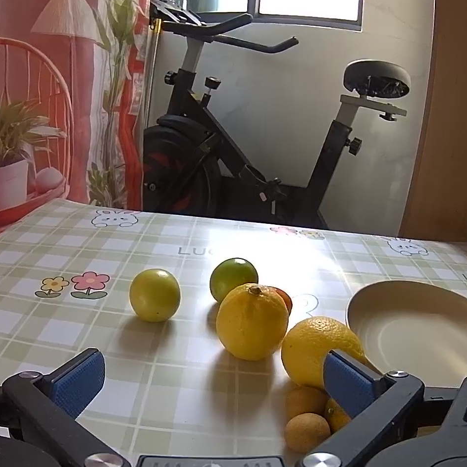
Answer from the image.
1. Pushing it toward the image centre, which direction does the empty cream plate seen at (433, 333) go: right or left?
Left.
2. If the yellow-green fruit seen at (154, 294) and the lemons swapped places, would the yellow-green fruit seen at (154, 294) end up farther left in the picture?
No.
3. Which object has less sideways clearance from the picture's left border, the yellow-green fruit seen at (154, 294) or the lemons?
The yellow-green fruit.
